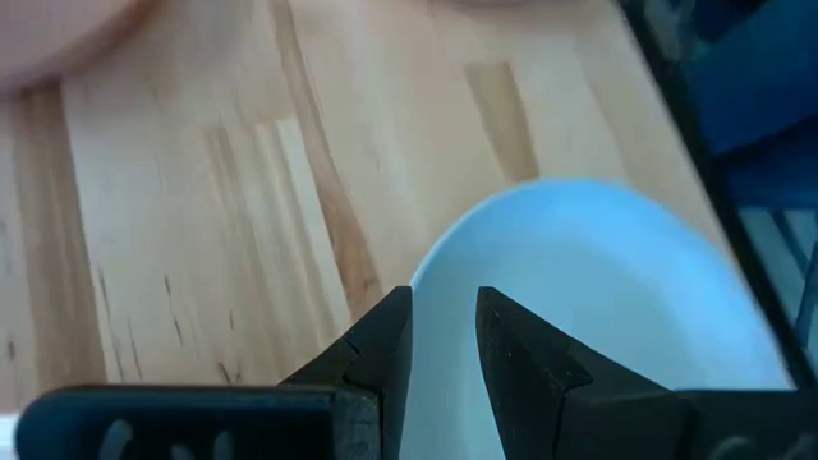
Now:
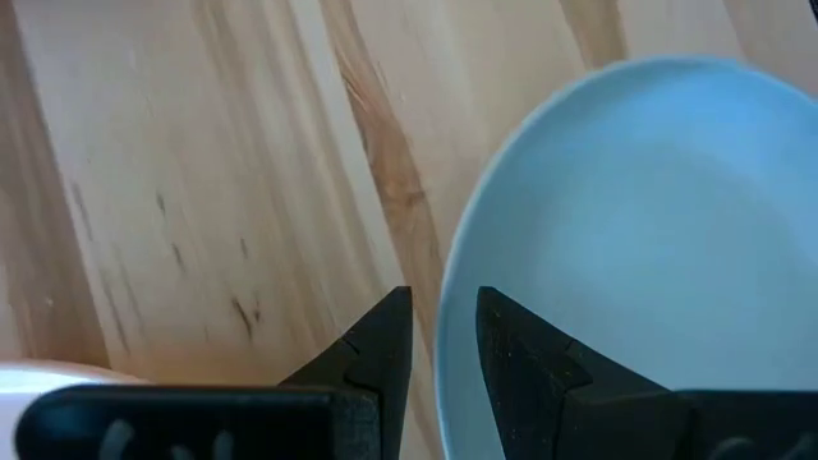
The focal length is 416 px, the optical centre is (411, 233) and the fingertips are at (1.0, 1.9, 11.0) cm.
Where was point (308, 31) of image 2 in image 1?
[292, 154]
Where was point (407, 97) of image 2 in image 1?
[366, 204]
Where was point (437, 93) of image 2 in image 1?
[390, 201]
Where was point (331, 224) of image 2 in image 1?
[302, 303]
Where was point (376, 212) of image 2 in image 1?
[339, 293]
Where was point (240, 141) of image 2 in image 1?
[234, 236]
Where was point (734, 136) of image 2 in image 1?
[623, 238]
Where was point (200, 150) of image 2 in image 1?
[202, 243]
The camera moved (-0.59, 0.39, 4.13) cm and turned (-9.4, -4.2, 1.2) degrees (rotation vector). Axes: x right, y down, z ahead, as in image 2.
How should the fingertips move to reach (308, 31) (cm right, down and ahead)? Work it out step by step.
In image 1: (292, 154)
Lens distortion: small
Corrected for the turn = (292, 154) rotated by (9.4, 4.2, -1.2) degrees = (317, 85)
Disparity in y = 85 - 31 = 54 px
Pixels from centre = 85 - 233 = -148 px
Depth = (focal length * move down - pixels from centre * move ahead) / disparity = (416 * 0.39 - (-148) * 4.13) / 54 = (162.24 - (-611.24)) / 54 = 773.48 / 54 = 14.3 cm
Right of the camera = (x - centre x) * depth / focal length = (308 - 411) * 14.3 / 416 = -3.5 cm
Down from the camera = (y - centre y) * depth / focal length = (31 - 233) * 14.3 / 416 = -6.9 cm
From the fingertips = (right, down, depth) - fingertips = (-3.5, -6.9, 14.3) - (1.0, 1.9, 11.0) = (-4.5, -8.8, 3.3) cm
Is that point where the fingertips would close? no
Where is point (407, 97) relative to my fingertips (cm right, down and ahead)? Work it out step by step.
In image 1: (366, 204)
Lens distortion: small
Corrected for the turn = (366, 204) rotated by (9.4, 4.2, -1.2) degrees = (395, 135)
Disparity in y = 135 - 97 = 38 px
Pixels from centre = 135 - 233 = -98 px
Depth = (focal length * move down - pixels from centre * move ahead) / disparity = (416 * 0.39 - (-98) * 4.13) / 38 = (162.24 - (-404.74)) / 38 = 566.98 / 38 = 14.9 cm
Right of the camera = (x - centre x) * depth / focal length = (407 - 411) * 14.9 / 416 = -0.1 cm
Down from the camera = (y - centre y) * depth / focal length = (97 - 233) * 14.9 / 416 = -4.9 cm
From the fingertips = (right, down, depth) - fingertips = (-0.1, -4.9, 14.9) - (1.0, 1.9, 11.0) = (-1.1, -6.8, 3.9) cm
Is that point where the fingertips would close? no
